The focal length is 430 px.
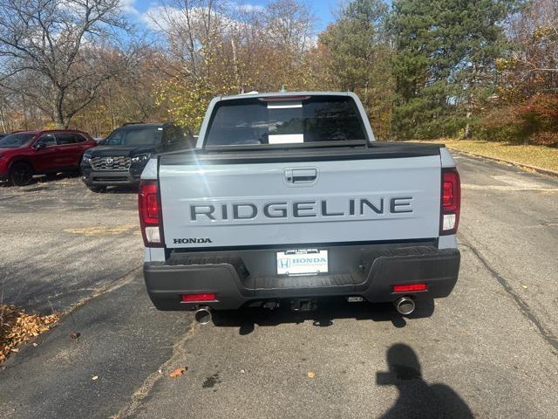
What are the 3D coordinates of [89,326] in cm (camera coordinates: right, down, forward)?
(-178, 110, 404)

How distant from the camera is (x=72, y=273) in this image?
556 centimetres

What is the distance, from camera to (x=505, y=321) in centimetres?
385

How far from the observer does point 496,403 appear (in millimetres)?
2746

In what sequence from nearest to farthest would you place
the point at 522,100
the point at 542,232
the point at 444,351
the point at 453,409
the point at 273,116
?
the point at 453,409
the point at 444,351
the point at 273,116
the point at 542,232
the point at 522,100

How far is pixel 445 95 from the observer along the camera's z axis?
35.2 metres

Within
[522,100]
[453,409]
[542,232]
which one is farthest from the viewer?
[522,100]

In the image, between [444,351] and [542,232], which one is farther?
[542,232]

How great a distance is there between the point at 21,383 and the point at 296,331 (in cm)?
216

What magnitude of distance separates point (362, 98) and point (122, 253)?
33798 millimetres

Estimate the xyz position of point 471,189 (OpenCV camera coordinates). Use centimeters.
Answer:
(498, -51, 1113)

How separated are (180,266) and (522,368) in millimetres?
2567

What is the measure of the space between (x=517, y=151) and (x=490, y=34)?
17.7 metres

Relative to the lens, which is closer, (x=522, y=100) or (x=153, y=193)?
(x=153, y=193)

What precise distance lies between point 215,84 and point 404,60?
2293 cm

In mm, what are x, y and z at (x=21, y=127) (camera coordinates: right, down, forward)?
(-29910, -9464, 49938)

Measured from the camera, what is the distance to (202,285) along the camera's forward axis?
9.77 ft

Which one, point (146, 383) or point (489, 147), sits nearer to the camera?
point (146, 383)

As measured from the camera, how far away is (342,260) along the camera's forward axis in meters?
3.14

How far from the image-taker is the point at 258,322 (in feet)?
13.1

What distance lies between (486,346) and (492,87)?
34961 millimetres

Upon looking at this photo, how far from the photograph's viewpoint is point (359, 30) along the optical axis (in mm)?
36156

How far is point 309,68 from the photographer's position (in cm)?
2641
